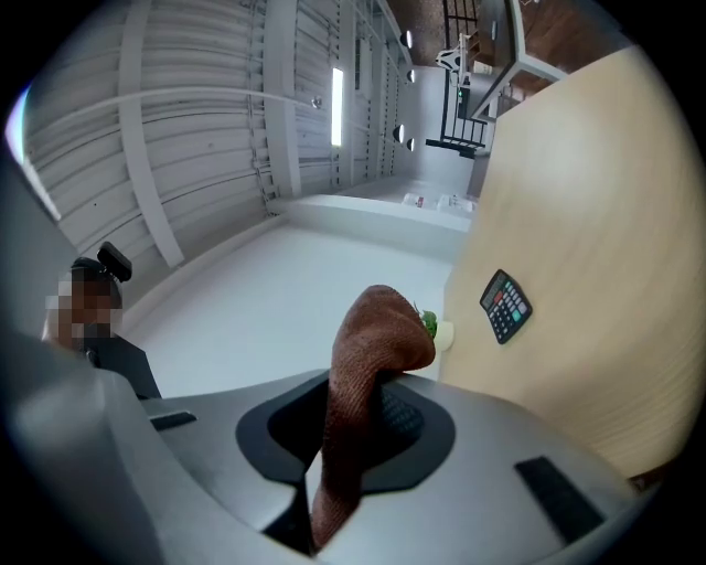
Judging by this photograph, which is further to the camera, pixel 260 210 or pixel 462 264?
pixel 260 210

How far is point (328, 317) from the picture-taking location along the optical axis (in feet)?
2.854

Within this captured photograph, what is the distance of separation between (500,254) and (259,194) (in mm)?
2457

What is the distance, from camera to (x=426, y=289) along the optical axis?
1.038 m

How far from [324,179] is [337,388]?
11.866 feet

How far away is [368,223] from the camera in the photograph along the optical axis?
1.539m

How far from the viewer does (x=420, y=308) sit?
913mm

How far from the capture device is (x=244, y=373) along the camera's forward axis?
606mm

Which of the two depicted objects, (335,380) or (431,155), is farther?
(431,155)

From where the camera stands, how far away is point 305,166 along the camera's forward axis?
2.384m

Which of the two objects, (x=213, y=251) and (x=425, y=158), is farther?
(x=425, y=158)

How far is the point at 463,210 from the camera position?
5.519ft

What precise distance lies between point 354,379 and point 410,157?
6580 mm

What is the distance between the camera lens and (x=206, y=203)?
4.303 feet

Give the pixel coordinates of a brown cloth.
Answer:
[373, 332]

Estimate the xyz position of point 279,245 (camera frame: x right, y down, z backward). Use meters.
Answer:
(-0.695, -0.347, -1.496)

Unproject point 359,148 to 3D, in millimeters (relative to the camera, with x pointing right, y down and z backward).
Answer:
(181, -3462, -3619)

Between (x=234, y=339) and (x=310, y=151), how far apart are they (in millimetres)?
2993
